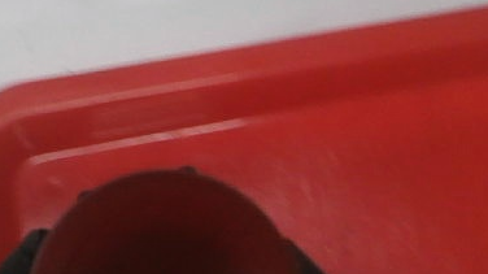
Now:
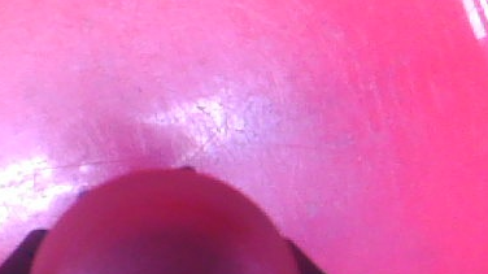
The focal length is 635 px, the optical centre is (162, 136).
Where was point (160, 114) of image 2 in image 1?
out of view
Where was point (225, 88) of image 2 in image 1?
out of view
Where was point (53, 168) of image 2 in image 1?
out of view
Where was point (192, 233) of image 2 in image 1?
moved
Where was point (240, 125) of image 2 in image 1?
out of view
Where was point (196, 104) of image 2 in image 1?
out of view
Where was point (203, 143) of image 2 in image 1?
out of view
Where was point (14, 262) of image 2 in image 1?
on the gripper
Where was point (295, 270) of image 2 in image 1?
on the gripper
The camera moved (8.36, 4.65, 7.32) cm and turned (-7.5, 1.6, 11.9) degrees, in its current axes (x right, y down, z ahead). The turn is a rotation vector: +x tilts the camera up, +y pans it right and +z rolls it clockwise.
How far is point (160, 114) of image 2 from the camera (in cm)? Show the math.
In image 1: out of view, so can't triangulate
Depth by eye ~ 17.8 cm
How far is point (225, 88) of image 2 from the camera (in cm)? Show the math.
In image 1: out of view, so can't triangulate
Depth by eye ~ 17.9 cm
